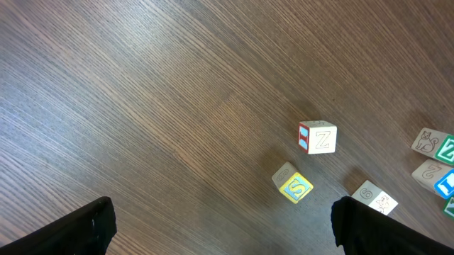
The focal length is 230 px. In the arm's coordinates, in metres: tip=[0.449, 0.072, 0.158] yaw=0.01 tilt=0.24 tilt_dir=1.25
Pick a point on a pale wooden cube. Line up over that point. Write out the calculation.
Pale wooden cube: at (317, 137)
Where the gripper would land: (214, 123)
Gap right in the picture ≈ 0.107 m
Gap up in the picture ≈ -0.008 m
Picture right, in the arm's axes = (cos(yaw), sin(yaw)) = (cos(0.01), sin(0.01)) = (1.000, 0.010)
Picture up, in the arm's axes = (-sin(yaw), cos(yaw)) = (-0.010, 1.000)
Move = gap right · picture right + gap up · picture up = 0.107 · (1.000, 0.010) + (-0.008) · (-0.010, 1.000) = (0.107, -0.007) m
Target = tip + move = (0.449, 0.072) + (0.107, -0.007) = (0.556, 0.065) m
Length of the move = √(0.107² + (-0.007)²) = 0.107 m
Lined up before the move (within 0.02 m)? 0.107 ≥ 0.02, so no
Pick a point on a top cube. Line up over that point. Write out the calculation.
Top cube: at (434, 142)
Where the gripper would land: (214, 123)
Gap right in the picture ≈ 0.253 m
Gap up in the picture ≈ -0.018 m
Picture right, in the arm's axes = (cos(yaw), sin(yaw)) = (cos(0.01), sin(0.01)) = (1.000, 0.010)
Picture up, in the arm's axes = (-sin(yaw), cos(yaw)) = (-0.010, 1.000)
Move = gap right · picture right + gap up · picture up = 0.253 · (1.000, 0.010) + (-0.018) · (-0.010, 1.000) = (0.253, -0.015) m
Target = tip + move = (0.449, 0.072) + (0.253, -0.015) = (0.702, 0.057) m
Length of the move = √(0.253² + (-0.015)²) = 0.253 m
Lined up before the move (within 0.02 m)? 0.253 ≥ 0.02, so no
